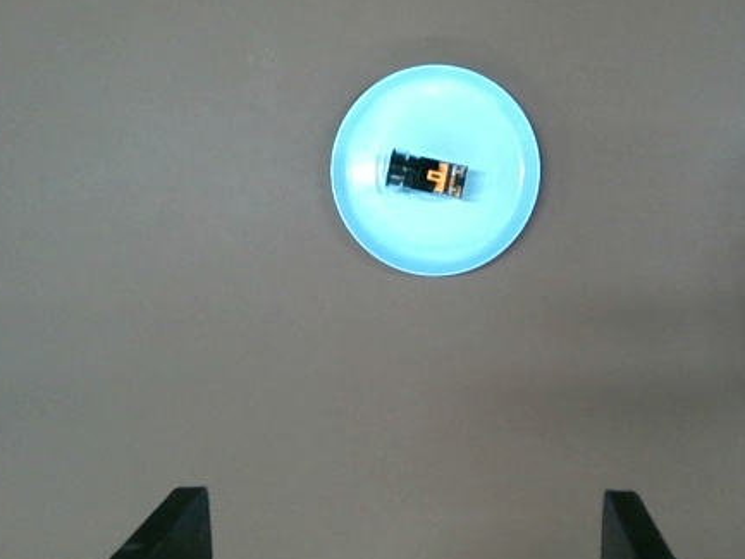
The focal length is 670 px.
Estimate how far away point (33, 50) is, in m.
0.610
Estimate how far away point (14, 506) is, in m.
0.645
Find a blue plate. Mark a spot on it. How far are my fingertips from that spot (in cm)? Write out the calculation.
Where the fingertips would meet: pixel (405, 527), depth ≈ 16.4 cm
Blue plate: pixel (439, 112), depth ≈ 59.5 cm
Ahead = object depth − fingertip depth = 59.5 − 16.4 = 43.1 cm
Right of the fingertips ≈ 0.3 cm
Down from the fingertips ≈ -20.8 cm
Straight-line distance = √(ahead² + right² + down²) = √(43.1² + 0.3² + (-20.8)²) = 47.9 cm
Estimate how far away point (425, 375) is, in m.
0.623
